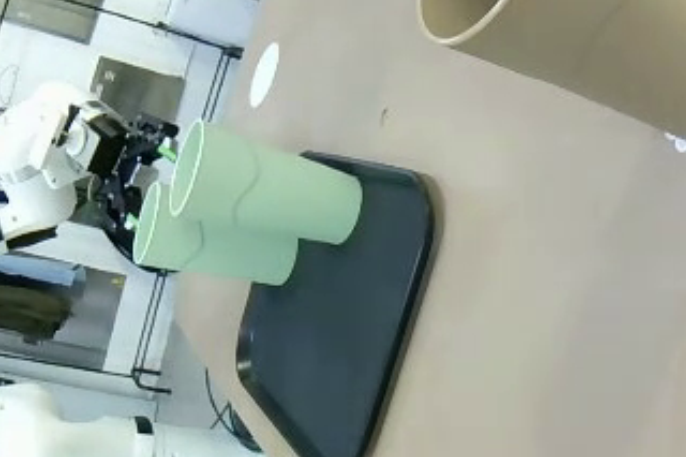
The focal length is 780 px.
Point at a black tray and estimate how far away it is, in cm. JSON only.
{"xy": [320, 337], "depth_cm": 71.2}
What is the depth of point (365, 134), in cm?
72.2
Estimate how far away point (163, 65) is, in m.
4.20
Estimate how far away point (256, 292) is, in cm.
87.8
